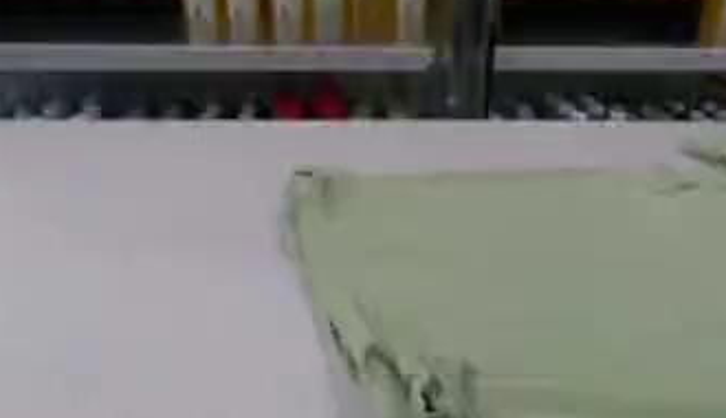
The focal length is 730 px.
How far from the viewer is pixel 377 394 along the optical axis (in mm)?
282

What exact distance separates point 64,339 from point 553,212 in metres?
0.289

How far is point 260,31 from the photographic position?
4.325 feet

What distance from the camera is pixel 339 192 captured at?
0.475 m

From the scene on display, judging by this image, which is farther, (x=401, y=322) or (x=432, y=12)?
(x=432, y=12)

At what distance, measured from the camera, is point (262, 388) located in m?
0.294

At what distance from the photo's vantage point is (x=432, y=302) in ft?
1.156

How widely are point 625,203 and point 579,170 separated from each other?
0.074m

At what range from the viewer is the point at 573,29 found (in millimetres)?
1408

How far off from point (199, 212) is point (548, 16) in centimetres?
109.7

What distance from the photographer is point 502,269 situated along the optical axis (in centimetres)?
38.8

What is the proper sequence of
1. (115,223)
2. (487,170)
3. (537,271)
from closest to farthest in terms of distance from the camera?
(537,271), (115,223), (487,170)

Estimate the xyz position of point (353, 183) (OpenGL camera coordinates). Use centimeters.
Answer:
(-0.6, 1.6, -49.1)

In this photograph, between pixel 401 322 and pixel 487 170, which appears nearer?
pixel 401 322

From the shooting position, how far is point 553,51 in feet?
4.478

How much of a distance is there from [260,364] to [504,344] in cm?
10.8

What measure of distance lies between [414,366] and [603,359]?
8.4 cm

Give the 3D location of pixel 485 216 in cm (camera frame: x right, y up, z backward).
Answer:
(7.5, -0.5, -44.7)

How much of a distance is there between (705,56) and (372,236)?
1218mm

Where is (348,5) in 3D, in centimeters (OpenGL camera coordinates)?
(-2.4, 35.6, -133.7)

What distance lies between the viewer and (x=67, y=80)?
1.481m

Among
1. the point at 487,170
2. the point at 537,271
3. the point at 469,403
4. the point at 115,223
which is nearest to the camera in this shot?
the point at 469,403

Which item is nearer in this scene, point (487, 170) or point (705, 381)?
point (705, 381)
